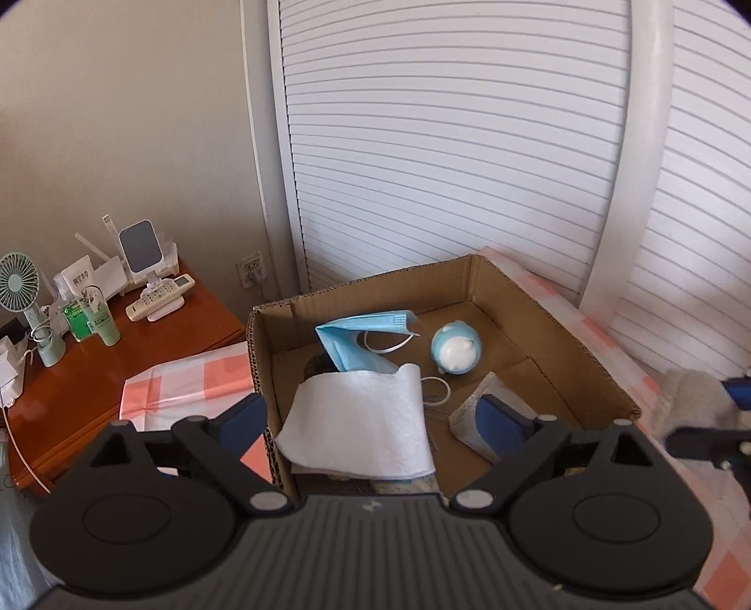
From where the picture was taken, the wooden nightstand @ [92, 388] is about 40 centimeters away.
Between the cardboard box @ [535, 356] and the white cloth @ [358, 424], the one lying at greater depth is the cardboard box.
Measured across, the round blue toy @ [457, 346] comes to 4 centimeters.
